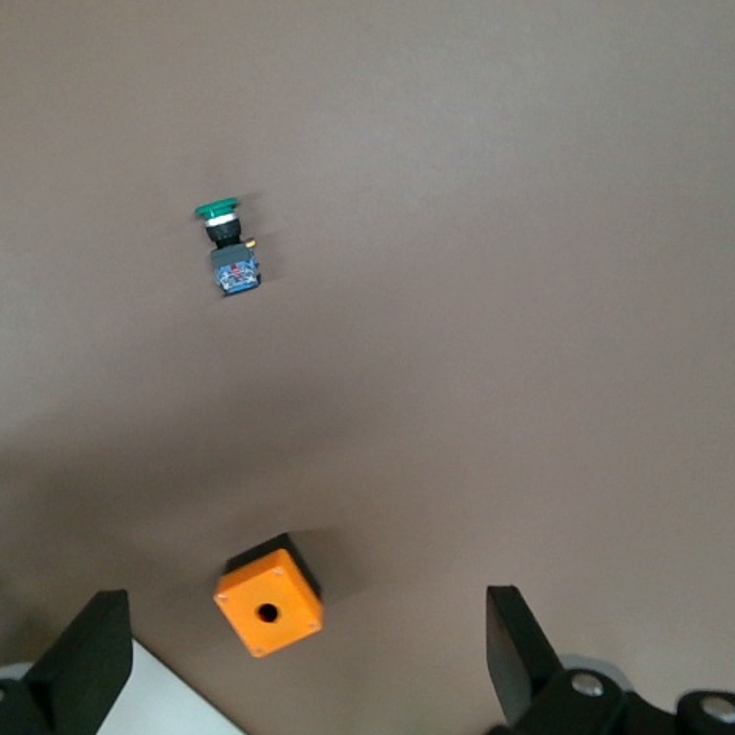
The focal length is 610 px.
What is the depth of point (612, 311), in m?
0.554
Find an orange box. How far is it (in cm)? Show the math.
Location: (268, 595)
Endpoints: (246, 552), (291, 642)
Size in pixels = sqrt((291 - 246)**2 + (642 - 552)**2) = 101 px
True size ~ 9.7 cm
Distance = focal length * true size / size in pixels = 610 * 9.7 / 101 = 58.6 cm
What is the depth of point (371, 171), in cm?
52.1
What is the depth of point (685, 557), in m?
0.619
